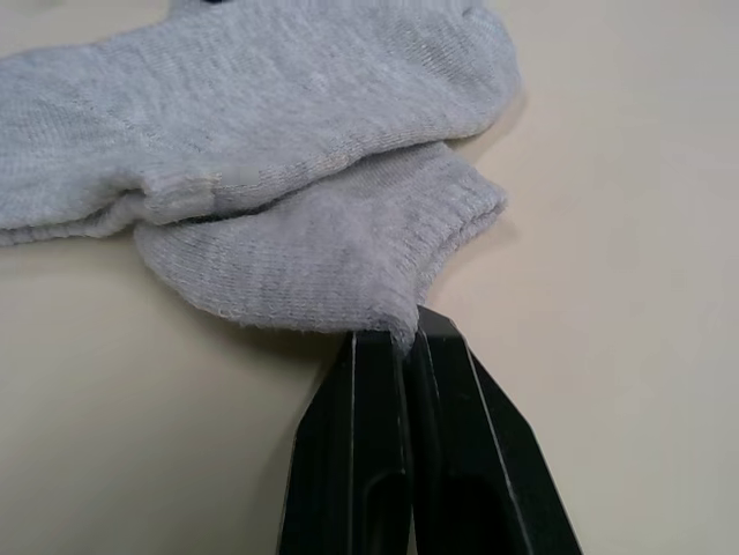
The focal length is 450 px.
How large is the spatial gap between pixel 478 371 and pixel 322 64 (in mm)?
115

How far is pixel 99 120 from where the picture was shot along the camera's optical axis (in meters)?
0.12

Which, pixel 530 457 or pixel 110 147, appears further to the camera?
pixel 110 147

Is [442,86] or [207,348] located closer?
[207,348]

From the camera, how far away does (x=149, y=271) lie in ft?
0.37

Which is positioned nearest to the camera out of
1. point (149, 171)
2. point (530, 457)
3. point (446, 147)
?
point (530, 457)

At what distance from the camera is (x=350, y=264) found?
8.6cm

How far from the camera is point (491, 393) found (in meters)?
0.07

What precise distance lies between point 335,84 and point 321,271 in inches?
3.11

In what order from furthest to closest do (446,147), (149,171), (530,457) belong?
(446,147) → (149,171) → (530,457)

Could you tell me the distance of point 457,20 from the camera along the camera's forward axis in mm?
147

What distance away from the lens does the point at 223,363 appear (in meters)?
0.10

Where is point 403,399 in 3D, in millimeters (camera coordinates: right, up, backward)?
(5, -18, -65)

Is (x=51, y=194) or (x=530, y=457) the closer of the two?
(x=530, y=457)

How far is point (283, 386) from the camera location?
0.320ft

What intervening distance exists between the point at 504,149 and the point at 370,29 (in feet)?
0.20

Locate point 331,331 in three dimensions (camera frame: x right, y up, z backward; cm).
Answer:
(-0.7, -1.0, -8.3)

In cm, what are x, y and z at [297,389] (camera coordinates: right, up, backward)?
(-1.6, -2.5, -9.8)

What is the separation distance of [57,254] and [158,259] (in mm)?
39

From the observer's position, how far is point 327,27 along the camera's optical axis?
149 millimetres

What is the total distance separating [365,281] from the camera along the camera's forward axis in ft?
0.27

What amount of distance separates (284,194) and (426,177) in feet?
0.13

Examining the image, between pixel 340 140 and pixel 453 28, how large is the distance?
0.207ft
